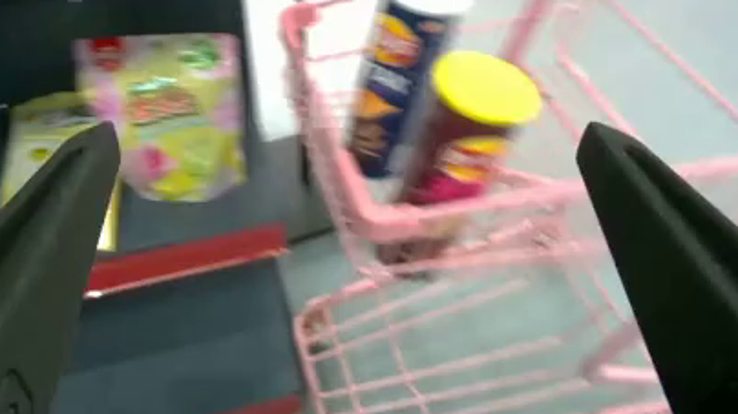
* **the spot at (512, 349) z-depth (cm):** 118.9
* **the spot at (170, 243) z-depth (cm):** 68.5
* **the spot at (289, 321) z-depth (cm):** 107.5
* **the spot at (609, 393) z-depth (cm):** 116.4
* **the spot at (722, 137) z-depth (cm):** 174.2
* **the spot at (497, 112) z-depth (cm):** 40.0
